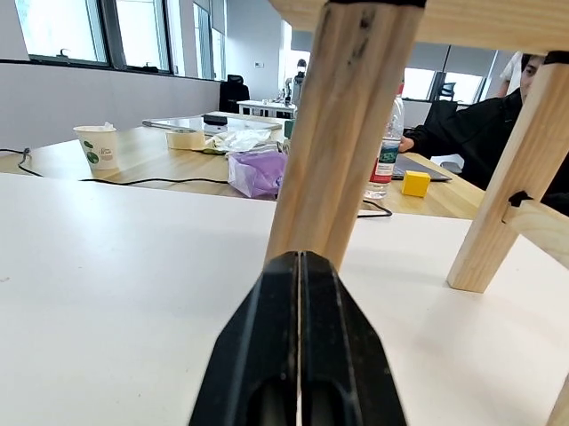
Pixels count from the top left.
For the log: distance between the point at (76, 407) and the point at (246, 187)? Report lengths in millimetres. about 406mm
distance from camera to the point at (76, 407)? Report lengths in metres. about 0.159m
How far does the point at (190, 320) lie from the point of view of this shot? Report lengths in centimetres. about 22.4cm
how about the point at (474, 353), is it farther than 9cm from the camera yes
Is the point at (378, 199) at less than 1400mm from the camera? yes
